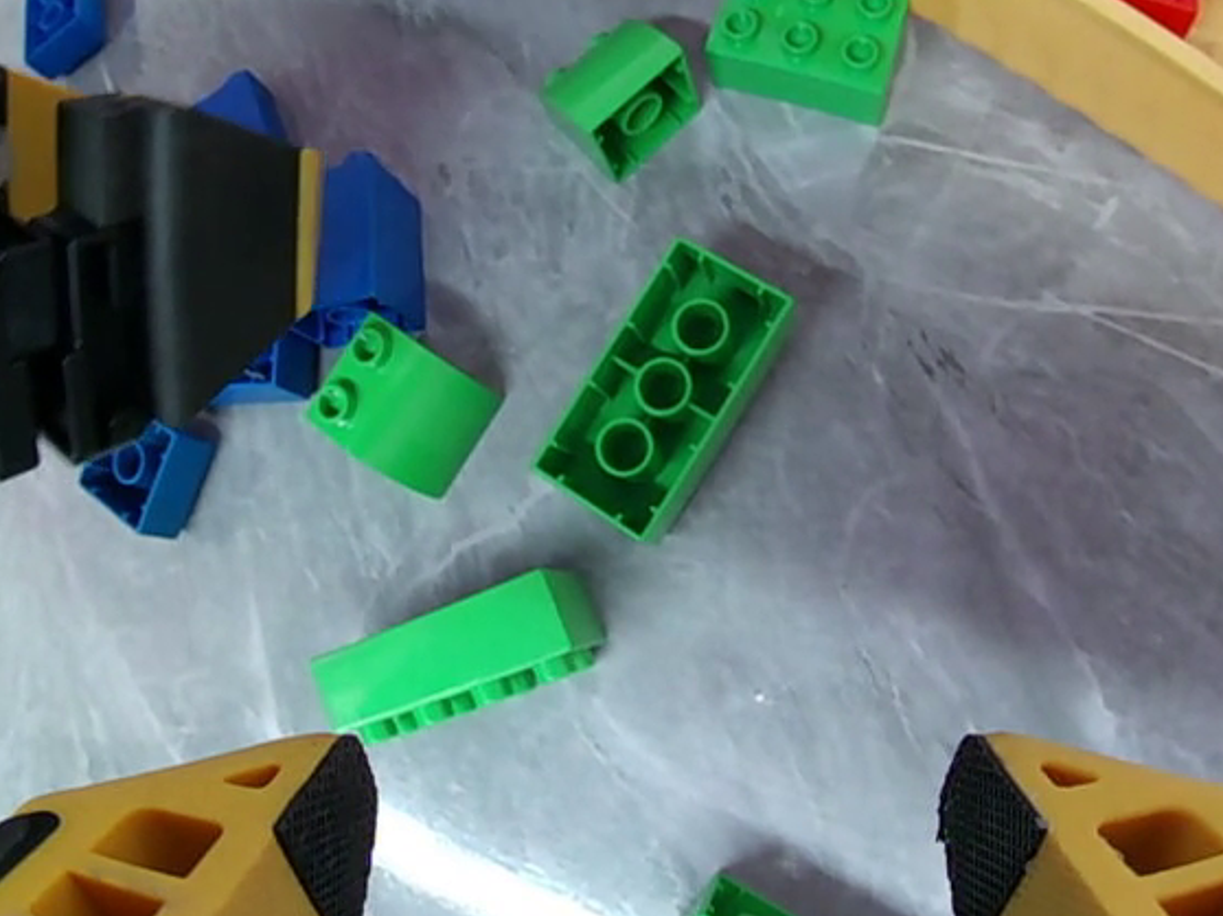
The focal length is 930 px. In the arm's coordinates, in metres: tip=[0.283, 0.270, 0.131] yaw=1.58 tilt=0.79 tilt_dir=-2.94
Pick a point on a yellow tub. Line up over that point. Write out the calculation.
Yellow tub: pixel (1112, 119)
Going straight down, the gripper lands at: (761, 687)
Gap right in the picture ≈ 0.097 m
Gap up in the picture ≈ 0.132 m
Picture right, in the arm's axes = (cos(yaw), sin(yaw)) = (cos(1.58), sin(1.58)) = (-0.009, 1.000)
Picture up, in the arm's axes = (-sin(yaw), cos(yaw)) = (-1.000, -0.009)
Move = gap right * picture right + gap up * picture up = 0.097 * (-0.009, 1.000) + 0.132 * (-1.000, -0.009) = (-0.133, 0.096) m
Goal = tip + move = (0.283, 0.270) + (-0.133, 0.096) = (0.150, 0.366) m
Length of the move = sqrt((-0.133)^2 + 0.096^2) = 0.164 m
Lined up before the move (within 0.02 m)? 0.164 >= 0.02, so no
